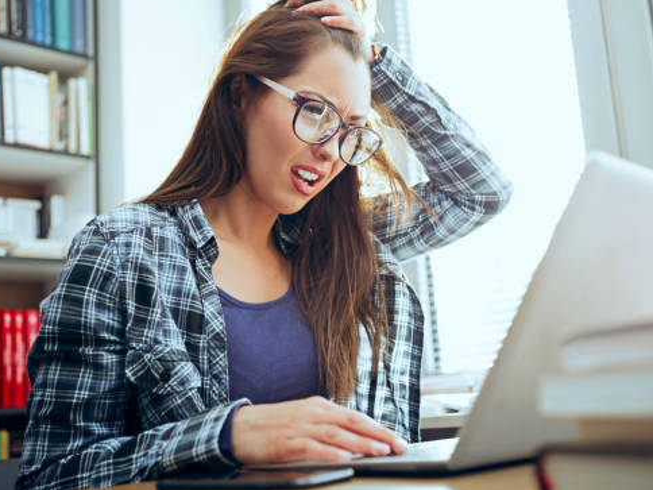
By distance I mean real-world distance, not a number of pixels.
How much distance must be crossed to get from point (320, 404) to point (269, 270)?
66cm

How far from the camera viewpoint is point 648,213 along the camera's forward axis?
0.40 m

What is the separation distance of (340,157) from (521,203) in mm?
804

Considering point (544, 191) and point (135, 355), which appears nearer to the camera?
point (135, 355)

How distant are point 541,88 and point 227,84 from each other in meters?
0.93

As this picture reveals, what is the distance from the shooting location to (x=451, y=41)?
2.13m

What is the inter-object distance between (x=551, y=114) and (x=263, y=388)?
1122 mm

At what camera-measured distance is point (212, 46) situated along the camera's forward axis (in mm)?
2859

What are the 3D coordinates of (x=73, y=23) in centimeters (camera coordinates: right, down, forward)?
(-94, -82, 259)

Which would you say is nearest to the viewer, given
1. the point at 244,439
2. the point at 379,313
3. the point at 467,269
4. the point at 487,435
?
the point at 487,435

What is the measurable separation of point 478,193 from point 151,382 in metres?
0.88

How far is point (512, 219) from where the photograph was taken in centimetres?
187

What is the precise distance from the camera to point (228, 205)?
4.27 ft

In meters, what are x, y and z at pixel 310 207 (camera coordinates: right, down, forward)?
(-0.03, -0.08, 1.40)

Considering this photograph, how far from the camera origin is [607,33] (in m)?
1.61

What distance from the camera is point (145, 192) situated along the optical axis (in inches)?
97.8

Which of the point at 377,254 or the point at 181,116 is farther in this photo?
the point at 181,116

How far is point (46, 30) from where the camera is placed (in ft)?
8.28

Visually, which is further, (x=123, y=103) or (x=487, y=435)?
(x=123, y=103)

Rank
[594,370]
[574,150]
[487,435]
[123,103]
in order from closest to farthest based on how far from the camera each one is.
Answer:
1. [594,370]
2. [487,435]
3. [574,150]
4. [123,103]

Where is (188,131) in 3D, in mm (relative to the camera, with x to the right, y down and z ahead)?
(-544, -447, 2720)

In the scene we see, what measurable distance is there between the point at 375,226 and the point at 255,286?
14.2 inches

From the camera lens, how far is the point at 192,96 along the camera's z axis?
8.96ft
